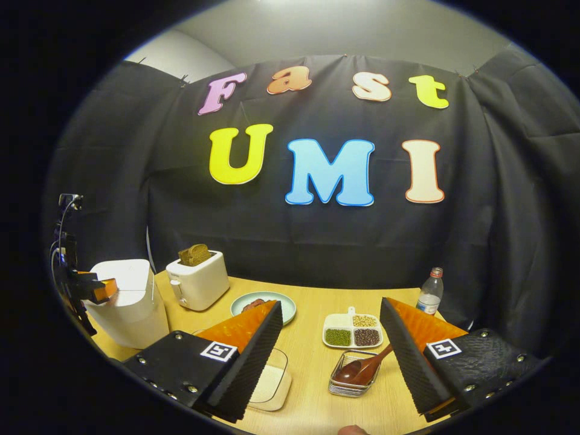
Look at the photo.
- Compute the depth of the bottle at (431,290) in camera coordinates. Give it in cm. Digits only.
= 33.5
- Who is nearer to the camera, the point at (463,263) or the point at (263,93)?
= point at (463,263)
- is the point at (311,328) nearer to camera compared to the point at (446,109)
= Yes.
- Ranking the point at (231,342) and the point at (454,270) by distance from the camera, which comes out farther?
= point at (454,270)
